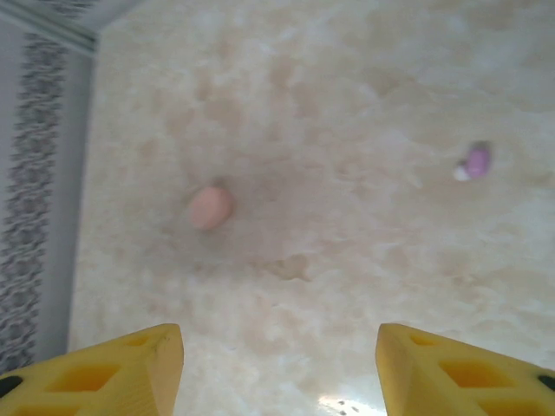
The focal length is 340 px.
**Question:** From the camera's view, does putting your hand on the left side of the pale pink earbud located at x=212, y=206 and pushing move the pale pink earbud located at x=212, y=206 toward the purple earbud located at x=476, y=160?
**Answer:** yes

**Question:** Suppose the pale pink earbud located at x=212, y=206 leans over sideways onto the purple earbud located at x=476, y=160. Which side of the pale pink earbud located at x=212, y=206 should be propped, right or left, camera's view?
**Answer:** right

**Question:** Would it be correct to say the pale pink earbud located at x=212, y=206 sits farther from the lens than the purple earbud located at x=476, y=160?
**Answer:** yes

